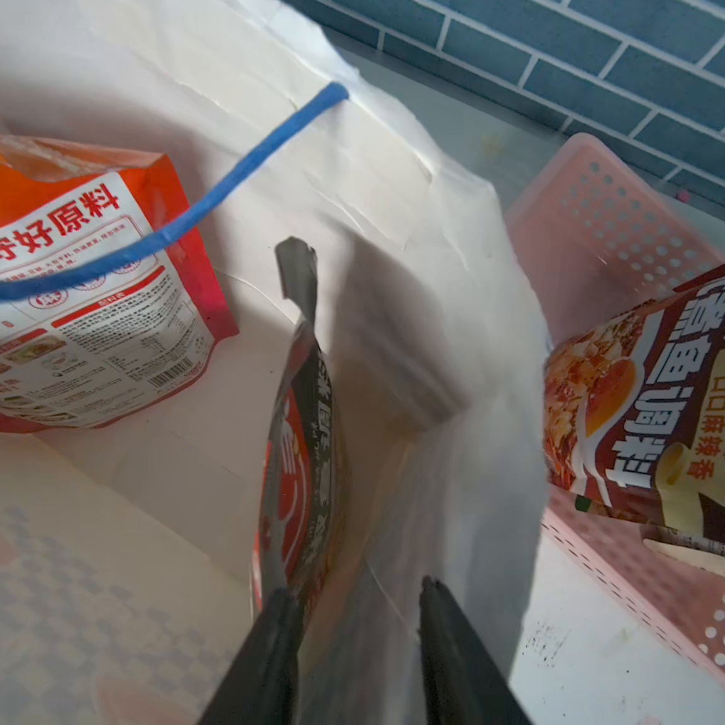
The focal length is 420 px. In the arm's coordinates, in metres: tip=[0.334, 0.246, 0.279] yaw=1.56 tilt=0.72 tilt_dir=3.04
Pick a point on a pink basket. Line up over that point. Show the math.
Pink basket: pixel (604, 249)
Spot straight below the gripper: (326, 512)
Error right in the image: about 0.263 m
Error up in the image: about 0.227 m
Image right, in the arm's axes = (cos(yaw), sin(yaw)) = (cos(1.56), sin(1.56)) = (0.011, 1.000)
Image up, in the arm's axes = (-sin(yaw), cos(yaw)) = (-1.000, 0.011)
Move = error right * image right + error up * image up = 0.263 * (0.011, 1.000) + 0.227 * (-1.000, 0.011) = (-0.224, 0.265) m
Goal = tip + move = (0.334, 0.246) + (-0.224, 0.265) = (0.110, 0.511) m
Length of the move = sqrt((-0.224)^2 + 0.265^2) = 0.347 m
Lined up to begin with (within 0.02 m)? 0.347 >= 0.02, so no
